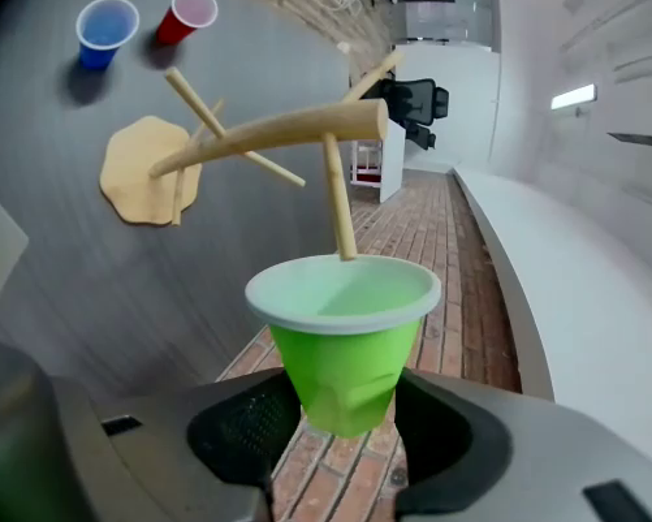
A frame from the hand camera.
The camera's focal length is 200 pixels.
**Question:** How far does point (x=270, y=337) lie from the point of view of this shot in centimetres? Roughly is fine.
**Answer:** 52 centimeters

**Question:** what's the real distance point (x=370, y=302) to point (x=262, y=106)
Answer in centimetres. Roughly is fine.
**Answer:** 50 centimeters

**Question:** Could you estimate how far point (x=518, y=229) is from the camera in centimetres? Roughly is fine.
**Answer:** 73 centimeters

**Question:** I need to know which of point (x=322, y=448) and point (x=388, y=296) is farther from the camera.
**Answer:** point (x=322, y=448)

**Question:** What's the distance from my viewpoint to point (x=370, y=302) in centimetres? Roughly is fine.
**Answer:** 9 centimeters

